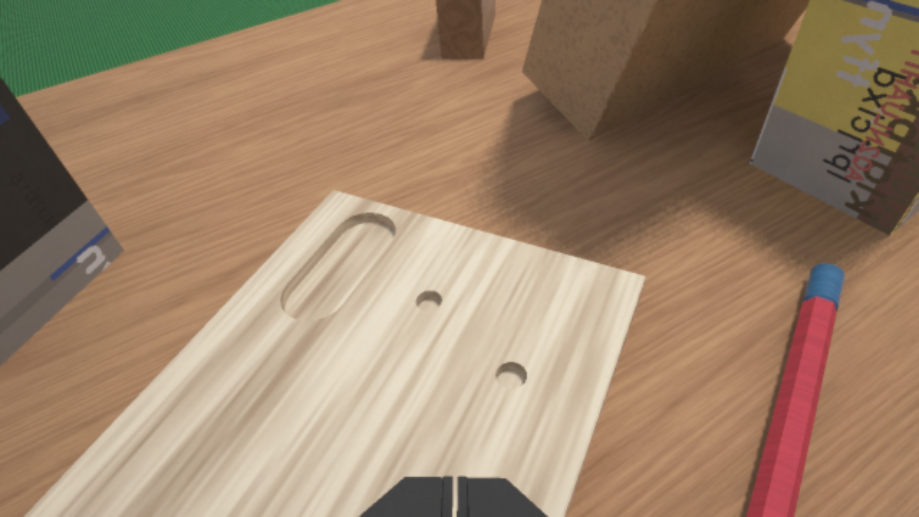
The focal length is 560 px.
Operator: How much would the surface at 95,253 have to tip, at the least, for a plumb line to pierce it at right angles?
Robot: 90 degrees
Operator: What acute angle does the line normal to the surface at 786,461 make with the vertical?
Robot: 0 degrees
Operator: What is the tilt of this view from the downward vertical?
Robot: 44 degrees
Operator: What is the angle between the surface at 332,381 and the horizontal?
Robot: 0 degrees
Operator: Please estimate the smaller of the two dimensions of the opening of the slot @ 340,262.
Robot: 2 cm
